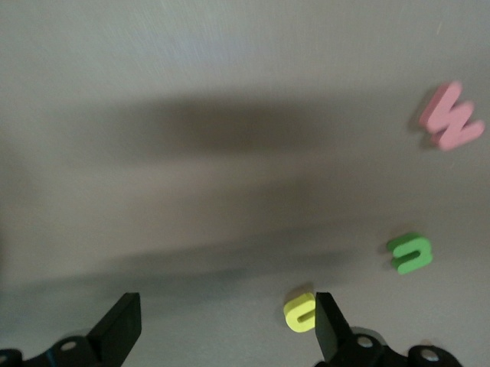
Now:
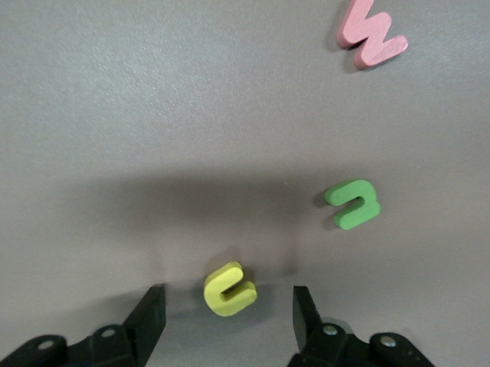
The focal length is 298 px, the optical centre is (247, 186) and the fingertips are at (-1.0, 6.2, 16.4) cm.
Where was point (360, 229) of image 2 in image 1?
[413, 274]
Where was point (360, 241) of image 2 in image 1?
[410, 279]
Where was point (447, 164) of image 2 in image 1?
out of view
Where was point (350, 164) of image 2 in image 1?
[413, 222]
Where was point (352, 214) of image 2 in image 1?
[408, 263]
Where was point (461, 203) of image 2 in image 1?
out of view
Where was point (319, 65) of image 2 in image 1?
[397, 143]
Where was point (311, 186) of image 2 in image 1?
[377, 238]
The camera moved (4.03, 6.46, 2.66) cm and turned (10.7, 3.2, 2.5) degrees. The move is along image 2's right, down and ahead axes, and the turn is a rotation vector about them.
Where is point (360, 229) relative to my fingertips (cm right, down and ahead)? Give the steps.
Match in image 1: (413, 274)
Lens distortion: small
Corrected for the turn = (413, 274) rotated by (-10.7, -3.2, -2.5) degrees = (408, 327)
Shift in y = 327 - 229 = 98 px
Pixels from centre = 327 - 186 = 141 px
Depth = (focal length * move down - pixels from centre * move ahead) / shift = (298 * 6.46 - 141 * 2.66) / 98 = (1925.08 - 375.06) / 98 = 1550.02 / 98 = 15.8 cm
Right of the camera = (x - centre x) * depth / focal length = (360 - 247) * 15.8 / 298 = 6.0 cm
Down from the camera = (y - centre y) * depth / focal length = (229 - 186) * 15.8 / 298 = 2.3 cm
From the fingertips = (right, down, depth) - fingertips = (6.0, 2.3, 15.8) - (-1.0, 6.2, 16.4) = (7.0, -3.9, -0.6) cm
If I closed now, would that point be between the fingertips? no
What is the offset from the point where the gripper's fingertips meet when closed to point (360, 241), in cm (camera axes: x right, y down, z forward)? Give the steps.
Match in image 1: (410, 279)
Lens distortion: small
Corrected for the turn = (410, 279) rotated by (-10.7, -3.2, -2.5) degrees = (406, 333)
Shift in y = 333 - 241 = 92 px
Pixels from centre = 333 - 186 = 147 px
Depth = (focal length * move down - pixels from centre * move ahead) / shift = (298 * 6.46 - 147 * 2.66) / 92 = (1925.08 - 391.02) / 92 = 1534.06 / 92 = 16.7 cm
Right of the camera = (x - centre x) * depth / focal length = (360 - 247) * 16.7 / 298 = 6.3 cm
Down from the camera = (y - centre y) * depth / focal length = (241 - 186) * 16.7 / 298 = 3.1 cm
From the fingertips = (right, down, depth) - fingertips = (6.3, 3.1, 16.7) - (-1.0, 6.2, 16.4) = (7.3, -3.1, 0.3) cm
If I closed now, would that point be between the fingertips? no
